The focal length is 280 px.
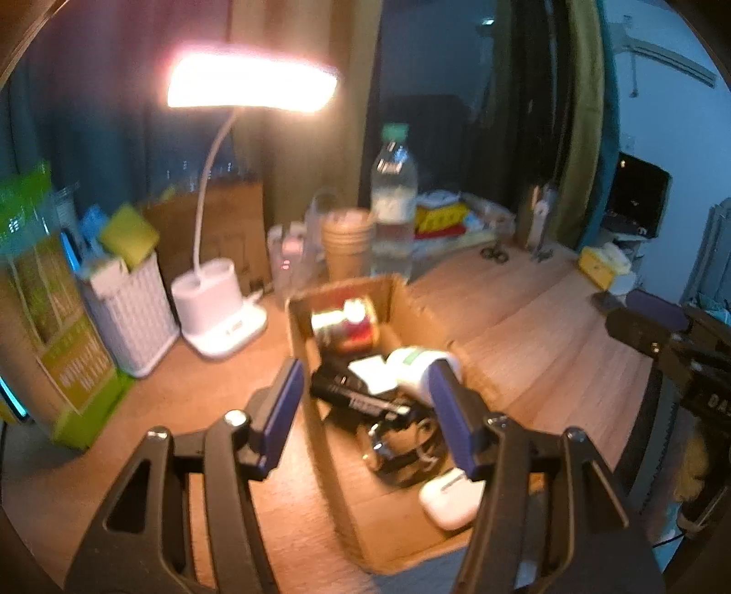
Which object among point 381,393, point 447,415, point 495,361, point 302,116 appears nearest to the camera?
point 447,415

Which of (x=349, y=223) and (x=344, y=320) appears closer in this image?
(x=344, y=320)

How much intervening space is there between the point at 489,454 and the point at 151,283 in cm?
34.2

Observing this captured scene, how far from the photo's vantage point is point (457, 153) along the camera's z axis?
77.9cm

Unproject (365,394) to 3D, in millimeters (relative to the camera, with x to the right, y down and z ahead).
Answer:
(3, 75, 206)

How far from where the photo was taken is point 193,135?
1.016 feet

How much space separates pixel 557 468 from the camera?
56mm

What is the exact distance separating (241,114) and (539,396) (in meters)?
0.549

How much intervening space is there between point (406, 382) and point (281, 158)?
0.405m

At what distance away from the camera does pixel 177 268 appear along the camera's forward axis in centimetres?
31.6

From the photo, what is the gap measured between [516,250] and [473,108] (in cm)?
57.9

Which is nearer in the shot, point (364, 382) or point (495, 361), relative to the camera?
point (364, 382)

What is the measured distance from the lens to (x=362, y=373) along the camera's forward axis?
0.813 feet

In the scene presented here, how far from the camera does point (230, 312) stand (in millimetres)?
331

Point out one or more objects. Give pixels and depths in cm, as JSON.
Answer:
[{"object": "open cardboard box", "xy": [361, 517], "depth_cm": 15.9}, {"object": "gold-lidded jar", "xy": [347, 320], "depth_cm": 26.8}, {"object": "white bottle", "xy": [414, 366], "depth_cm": 20.8}, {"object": "white earbud case", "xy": [450, 496], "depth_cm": 15.2}]

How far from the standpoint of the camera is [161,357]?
27.3 centimetres

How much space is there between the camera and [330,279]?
1.298ft

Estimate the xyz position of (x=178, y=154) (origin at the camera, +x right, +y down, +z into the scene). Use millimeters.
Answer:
(-273, -211, 313)
